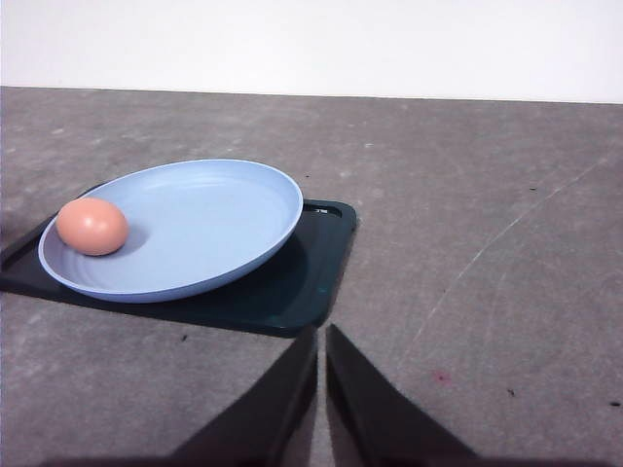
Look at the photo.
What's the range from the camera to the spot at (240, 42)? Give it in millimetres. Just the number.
697
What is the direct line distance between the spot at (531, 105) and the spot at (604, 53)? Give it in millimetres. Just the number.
113
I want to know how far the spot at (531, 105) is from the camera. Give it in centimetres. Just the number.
65.0
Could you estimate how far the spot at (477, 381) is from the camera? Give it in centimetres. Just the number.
24.9
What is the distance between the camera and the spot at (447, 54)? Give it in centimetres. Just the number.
65.3
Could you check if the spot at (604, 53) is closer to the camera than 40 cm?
nope
